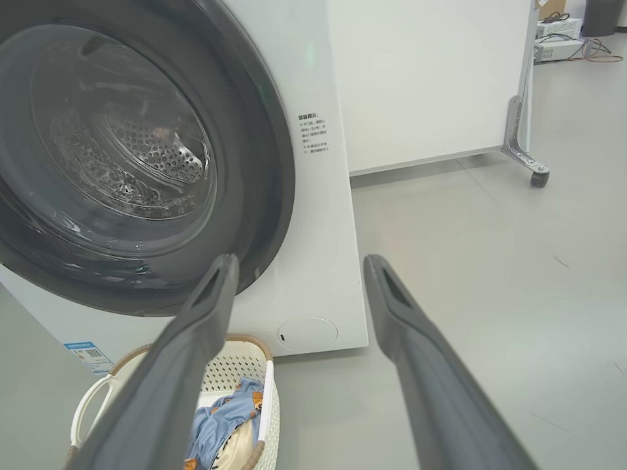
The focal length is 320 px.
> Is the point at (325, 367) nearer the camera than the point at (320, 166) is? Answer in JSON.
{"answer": false}
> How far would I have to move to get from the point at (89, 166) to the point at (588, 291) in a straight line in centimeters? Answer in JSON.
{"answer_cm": 93.2}
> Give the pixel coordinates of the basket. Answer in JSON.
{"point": [96, 397]}
